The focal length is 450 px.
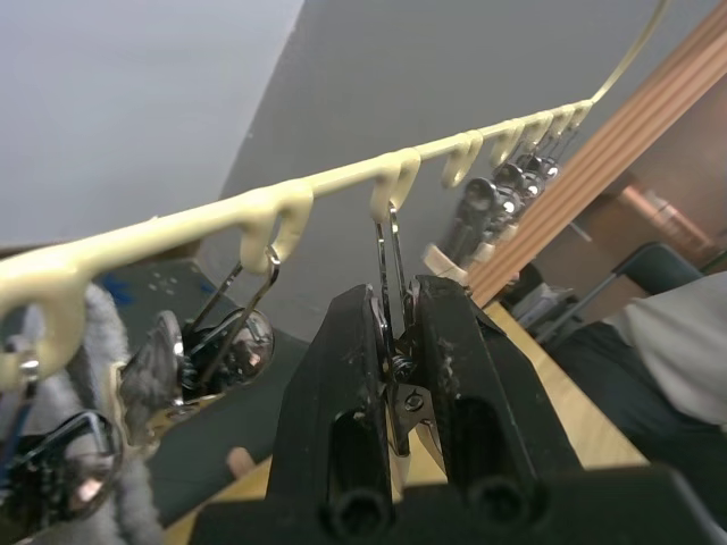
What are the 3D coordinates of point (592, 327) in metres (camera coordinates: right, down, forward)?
(0.528, 0.129, 1.022)

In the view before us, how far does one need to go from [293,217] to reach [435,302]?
0.033 meters

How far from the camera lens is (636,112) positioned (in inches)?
16.12

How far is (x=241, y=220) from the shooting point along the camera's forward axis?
84mm

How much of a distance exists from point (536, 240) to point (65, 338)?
18.54 inches

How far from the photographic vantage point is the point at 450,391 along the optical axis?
0.215 feet

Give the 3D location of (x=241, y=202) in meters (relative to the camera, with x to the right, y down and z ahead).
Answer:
(-0.022, -0.013, 0.084)

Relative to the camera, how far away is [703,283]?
35.94 inches

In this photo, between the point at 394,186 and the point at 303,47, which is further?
the point at 303,47

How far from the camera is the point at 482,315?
8.5 cm

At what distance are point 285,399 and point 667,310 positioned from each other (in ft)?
3.523

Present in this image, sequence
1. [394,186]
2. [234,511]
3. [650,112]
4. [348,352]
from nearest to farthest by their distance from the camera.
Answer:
[234,511], [348,352], [394,186], [650,112]

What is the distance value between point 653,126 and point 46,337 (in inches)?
19.14

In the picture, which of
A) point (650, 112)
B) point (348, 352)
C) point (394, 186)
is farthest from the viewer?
point (650, 112)

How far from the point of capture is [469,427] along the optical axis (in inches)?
2.57

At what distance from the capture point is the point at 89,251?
0.223ft

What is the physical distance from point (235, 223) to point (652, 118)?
1.491 ft

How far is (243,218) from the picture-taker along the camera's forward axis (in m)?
0.084

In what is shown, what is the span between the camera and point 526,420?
0.063 m

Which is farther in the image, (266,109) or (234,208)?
(266,109)

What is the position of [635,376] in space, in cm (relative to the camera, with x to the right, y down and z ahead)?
(57.2, 21.9, 92.9)

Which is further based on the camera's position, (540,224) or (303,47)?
(303,47)

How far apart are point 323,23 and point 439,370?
93.9cm
